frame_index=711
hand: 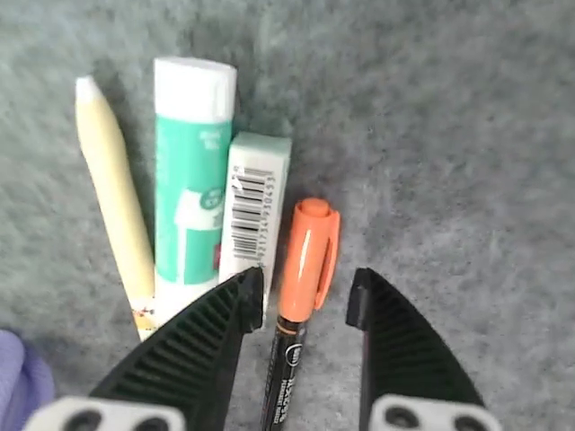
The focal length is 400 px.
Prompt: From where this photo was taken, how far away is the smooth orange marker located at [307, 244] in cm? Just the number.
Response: 12.5

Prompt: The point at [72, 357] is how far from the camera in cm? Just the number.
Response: 15.8

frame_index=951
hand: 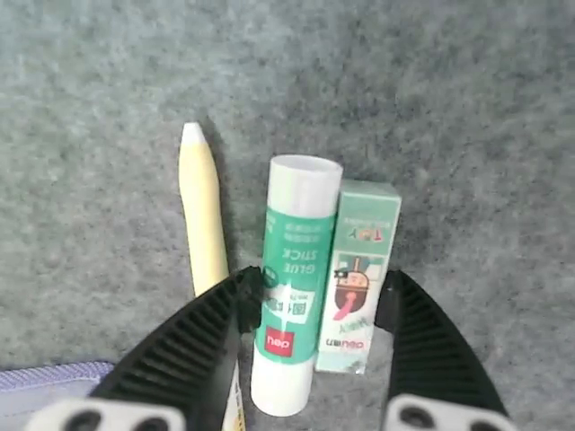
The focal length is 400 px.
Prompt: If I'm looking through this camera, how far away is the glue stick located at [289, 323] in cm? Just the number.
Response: 12.4

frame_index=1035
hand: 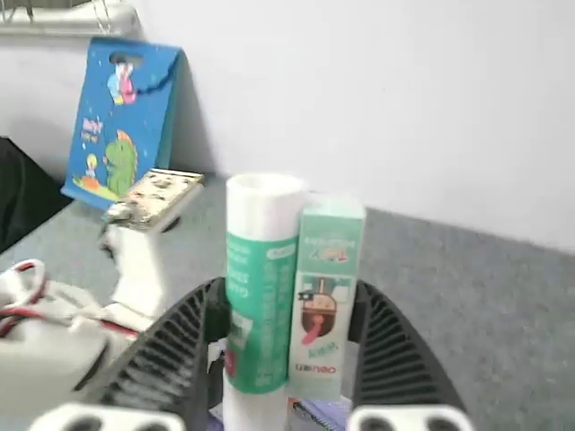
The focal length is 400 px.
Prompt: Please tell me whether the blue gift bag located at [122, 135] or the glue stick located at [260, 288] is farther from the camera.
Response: blue gift bag

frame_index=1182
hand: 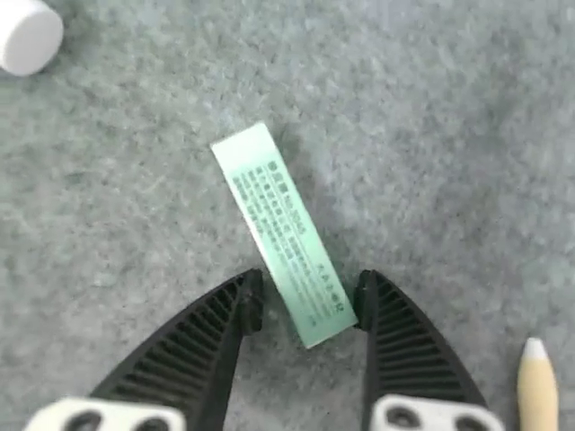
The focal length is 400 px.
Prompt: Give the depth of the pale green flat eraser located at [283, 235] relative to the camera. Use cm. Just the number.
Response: 11.6

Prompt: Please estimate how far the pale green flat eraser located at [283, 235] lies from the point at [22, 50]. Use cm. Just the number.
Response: 8.4

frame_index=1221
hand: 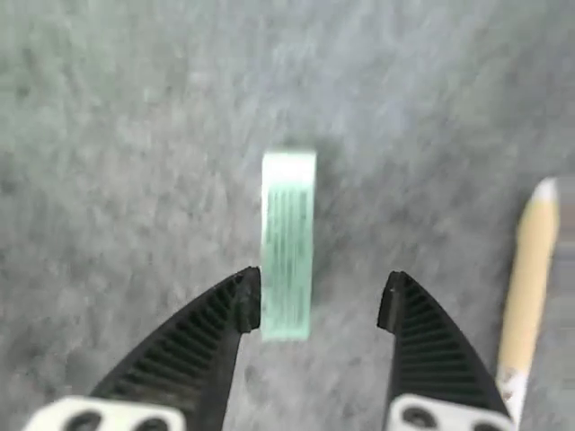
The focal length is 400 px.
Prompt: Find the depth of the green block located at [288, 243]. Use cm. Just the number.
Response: 13.2

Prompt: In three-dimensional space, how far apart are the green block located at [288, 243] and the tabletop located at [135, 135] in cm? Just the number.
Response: 6.0

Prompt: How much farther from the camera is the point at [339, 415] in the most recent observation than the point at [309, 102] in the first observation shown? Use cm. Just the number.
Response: 4.1

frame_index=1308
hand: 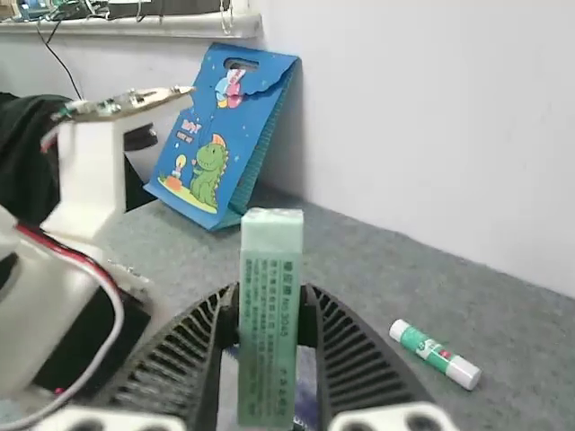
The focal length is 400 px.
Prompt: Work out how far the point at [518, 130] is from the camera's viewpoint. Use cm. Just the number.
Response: 38.7

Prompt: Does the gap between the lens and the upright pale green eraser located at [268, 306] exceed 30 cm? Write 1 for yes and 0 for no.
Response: 0

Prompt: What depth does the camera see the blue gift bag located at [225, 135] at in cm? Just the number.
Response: 56.8

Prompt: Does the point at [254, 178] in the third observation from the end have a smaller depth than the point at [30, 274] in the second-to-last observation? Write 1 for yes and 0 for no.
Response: 1

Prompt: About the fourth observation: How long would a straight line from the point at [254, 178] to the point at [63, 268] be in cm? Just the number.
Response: 5.8

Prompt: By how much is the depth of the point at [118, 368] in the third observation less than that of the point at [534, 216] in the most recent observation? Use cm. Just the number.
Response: 32.6

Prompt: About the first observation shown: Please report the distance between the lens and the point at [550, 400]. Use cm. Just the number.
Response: 16.1

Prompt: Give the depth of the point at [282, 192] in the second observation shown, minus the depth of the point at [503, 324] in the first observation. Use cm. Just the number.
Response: -3.5

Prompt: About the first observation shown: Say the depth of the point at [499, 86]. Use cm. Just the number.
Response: 11.3

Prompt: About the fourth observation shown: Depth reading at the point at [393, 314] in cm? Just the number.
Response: 10.4

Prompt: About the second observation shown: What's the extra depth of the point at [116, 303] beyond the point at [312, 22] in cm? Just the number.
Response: 3.0

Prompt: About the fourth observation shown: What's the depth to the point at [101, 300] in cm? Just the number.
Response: 11.3

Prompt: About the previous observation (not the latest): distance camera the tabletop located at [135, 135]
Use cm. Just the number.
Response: 13.0

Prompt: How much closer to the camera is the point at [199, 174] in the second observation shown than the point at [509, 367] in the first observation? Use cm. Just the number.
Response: 3.6

